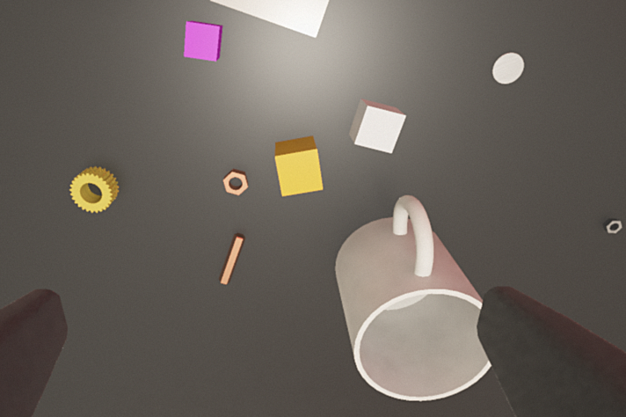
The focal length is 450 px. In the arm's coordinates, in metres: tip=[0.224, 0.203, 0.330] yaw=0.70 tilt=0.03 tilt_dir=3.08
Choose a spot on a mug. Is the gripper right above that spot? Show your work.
Mug: pixel (413, 328)
Where the gripper would land: (273, 97)
Gap right in the image: about 0.108 m
Gap up in the image: about -0.173 m
Image right, in the arm's axes = (cos(yaw), sin(yaw)) = (cos(0.70), sin(0.70)) = (0.765, 0.644)
Image up, in the arm's axes = (-sin(yaw), cos(yaw)) = (-0.644, 0.765)
Move = gap right * image right + gap up * image up = 0.108 * (0.765, 0.644) + (-0.173) * (-0.644, 0.765) = (0.194, -0.063) m
Goal = tip + move = (0.224, 0.203) + (0.194, -0.063) = (0.418, 0.140) m
Length of the move = sqrt(0.194^2 + (-0.063)^2) = 0.204 m
Lined up (within 0.02 m)? 0.204 >= 0.02, so no
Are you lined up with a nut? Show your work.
Nut: pixel (232, 187)
Where the gripper would land: (273, 97)
Gap right in the image: about -0.031 m
Gap up in the image: about -0.065 m
Image right, in the arm's axes = (cos(yaw), sin(yaw)) = (cos(0.70), sin(0.70)) = (0.765, 0.644)
Image up, in the arm's axes = (-sin(yaw), cos(yaw)) = (-0.644, 0.765)
Move = gap right * image right + gap up * image up = -0.031 * (0.765, 0.644) + (-0.065) * (-0.644, 0.765) = (0.018, -0.070) m
Goal = tip + move = (0.224, 0.203) + (0.018, -0.070) = (0.242, 0.133) m
Length of the move = sqrt(0.018^2 + (-0.070)^2) = 0.072 m
Lined up (within 0.02 m)? 0.072 >= 0.02, so no
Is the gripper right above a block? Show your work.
Block: pixel (298, 165)
Where the gripper would land: (273, 97)
Gap right in the image: about 0.016 m
Gap up in the image: about -0.038 m
Image right, in the arm's axes = (cos(yaw), sin(yaw)) = (cos(0.70), sin(0.70)) = (0.765, 0.644)
Image up, in the arm's axes = (-sin(yaw), cos(yaw)) = (-0.644, 0.765)
Move = gap right * image right + gap up * image up = 0.016 * (0.765, 0.644) + (-0.038) * (-0.644, 0.765) = (0.037, -0.019) m
Goal = tip + move = (0.224, 0.203) + (0.037, -0.019) = (0.261, 0.184) m
Length of the move = sqrt(0.037^2 + (-0.019)^2) = 0.042 m
Lined up (within 0.02 m)? 0.042 >= 0.02, so no
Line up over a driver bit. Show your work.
Driver bit: pixel (231, 258)
Where the gripper would land: (273, 97)
Gap right in the image: about -0.035 m
Gap up in the image: about -0.124 m
Image right, in the arm's axes = (cos(yaw), sin(yaw)) = (cos(0.70), sin(0.70)) = (0.765, 0.644)
Image up, in the arm's axes = (-sin(yaw), cos(yaw)) = (-0.644, 0.765)
Move = gap right * image right + gap up * image up = -0.035 * (0.765, 0.644) + (-0.124) * (-0.644, 0.765) = (0.053, -0.117) m
Goal = tip + move = (0.224, 0.203) + (0.053, -0.117) = (0.277, 0.086) m
Length of the move = sqrt(0.053^2 + (-0.117)^2) = 0.128 m
Lined up before the move (within 0.02 m)? 0.128 >= 0.02, so no
